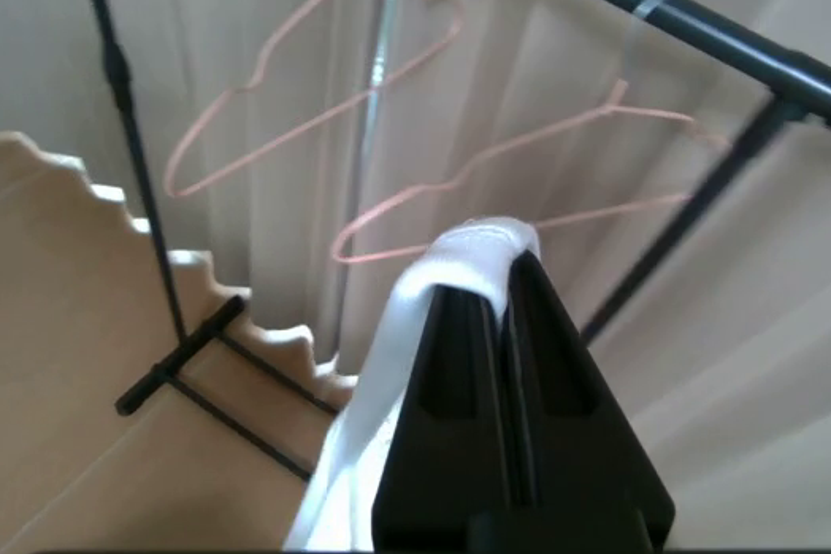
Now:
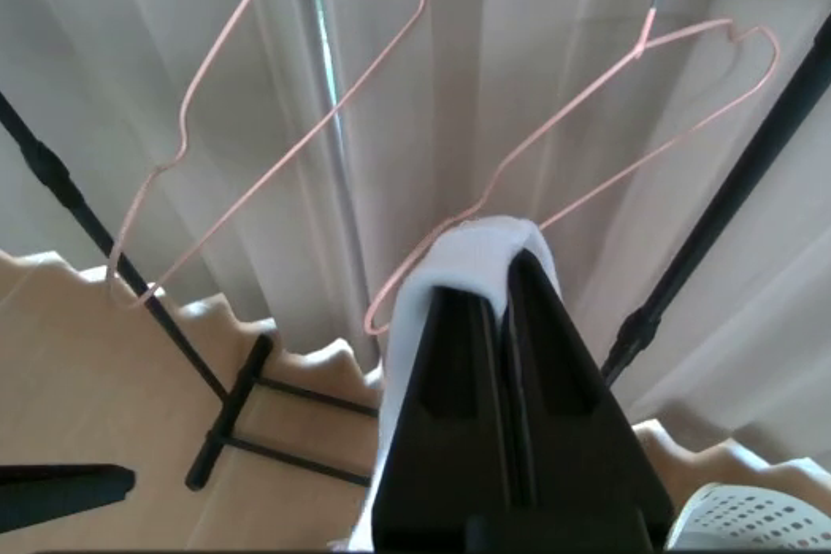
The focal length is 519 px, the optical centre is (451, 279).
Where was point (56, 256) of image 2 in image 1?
[78, 163]
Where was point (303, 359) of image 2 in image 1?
[264, 333]
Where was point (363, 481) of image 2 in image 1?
[282, 459]
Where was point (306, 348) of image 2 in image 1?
[271, 324]
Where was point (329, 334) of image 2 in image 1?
[297, 314]
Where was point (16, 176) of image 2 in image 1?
[74, 77]
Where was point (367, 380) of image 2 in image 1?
[317, 370]
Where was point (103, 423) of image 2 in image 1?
[60, 325]
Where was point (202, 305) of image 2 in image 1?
[188, 255]
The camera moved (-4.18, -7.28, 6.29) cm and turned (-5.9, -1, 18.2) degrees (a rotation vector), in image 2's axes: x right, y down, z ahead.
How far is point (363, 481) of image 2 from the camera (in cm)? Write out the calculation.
Same point in image 1: (282, 459)
Lens distortion: small
Without the rotation = (282, 459) rotated by (5.9, 1, -18.2) degrees = (351, 441)
Shift in y = 441 - 481 = -40 px
Pixels from centre = 441 - 279 = 162 px
Depth = (focal length * move down - pixels from centre * move ahead) / shift = (519 * (-7.28) - 162 * 6.29) / (-40) = (-3778.32 - 1018.98) / (-40) = -4797.3 / (-40) = 119.9 cm
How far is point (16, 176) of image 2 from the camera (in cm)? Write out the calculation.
Same point in image 1: (74, 77)
Lens distortion: small
Without the rotation = (74, 77) rotated by (5.9, 1, -18.2) degrees = (22, 149)
Shift in y = 149 - 176 = -27 px
Pixels from centre = 149 - 279 = -130 px
Depth = (focal length * move down - pixels from centre * move ahead) / shift = (519 * (-7.28) - (-130) * 6.29) / (-27) = (-3778.32 - (-817.7)) / (-27) = -2960.62 / (-27) = 109.7 cm
